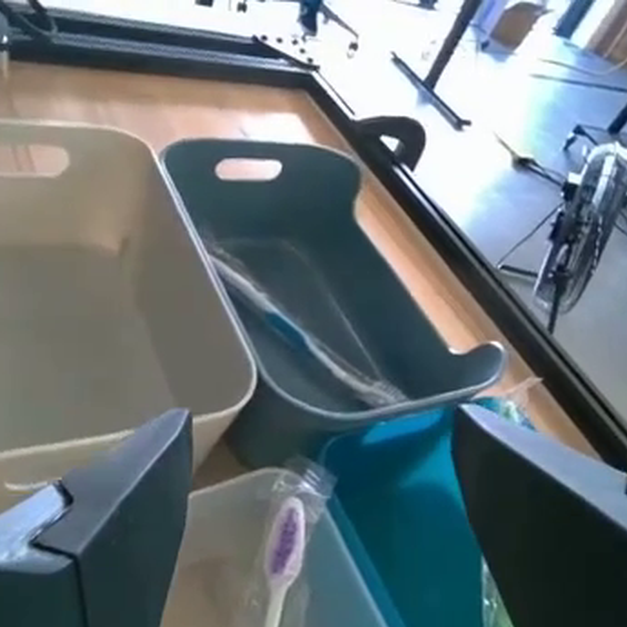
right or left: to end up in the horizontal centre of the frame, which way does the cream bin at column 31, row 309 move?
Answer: right
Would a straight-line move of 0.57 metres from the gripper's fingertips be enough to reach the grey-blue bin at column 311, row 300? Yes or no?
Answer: yes
